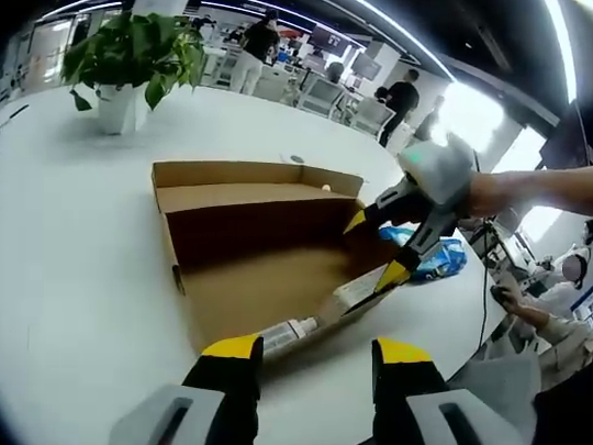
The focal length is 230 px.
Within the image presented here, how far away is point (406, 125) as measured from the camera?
3035 millimetres

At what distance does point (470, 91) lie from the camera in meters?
3.155

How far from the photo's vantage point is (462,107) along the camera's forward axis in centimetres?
337.4

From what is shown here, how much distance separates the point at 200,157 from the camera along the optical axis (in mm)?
444

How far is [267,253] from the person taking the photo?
1.082 ft

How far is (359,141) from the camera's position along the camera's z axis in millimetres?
1037

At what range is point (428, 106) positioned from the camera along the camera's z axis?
3.886m

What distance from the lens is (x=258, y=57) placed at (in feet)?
6.828

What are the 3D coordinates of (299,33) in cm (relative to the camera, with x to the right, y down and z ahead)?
(-6.7, -441.5, 406.6)

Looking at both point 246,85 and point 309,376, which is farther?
point 246,85

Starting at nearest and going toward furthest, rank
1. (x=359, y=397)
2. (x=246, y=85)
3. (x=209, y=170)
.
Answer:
(x=359, y=397) < (x=209, y=170) < (x=246, y=85)

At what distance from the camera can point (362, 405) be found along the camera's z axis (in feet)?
0.669

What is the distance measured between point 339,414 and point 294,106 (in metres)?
2.924

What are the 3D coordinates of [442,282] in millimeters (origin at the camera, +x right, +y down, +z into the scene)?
(341, 142, 454)

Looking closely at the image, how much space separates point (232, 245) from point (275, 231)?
63 millimetres

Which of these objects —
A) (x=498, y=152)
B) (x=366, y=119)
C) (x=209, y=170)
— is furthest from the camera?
(x=498, y=152)

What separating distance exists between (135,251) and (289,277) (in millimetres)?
215

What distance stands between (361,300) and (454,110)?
16.963ft

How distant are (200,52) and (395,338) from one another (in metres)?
0.692

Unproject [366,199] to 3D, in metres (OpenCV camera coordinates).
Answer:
(0.184, -0.062, 0.590)

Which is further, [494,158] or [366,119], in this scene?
[494,158]

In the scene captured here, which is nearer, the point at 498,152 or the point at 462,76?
the point at 498,152

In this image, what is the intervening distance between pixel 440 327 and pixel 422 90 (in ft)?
17.917
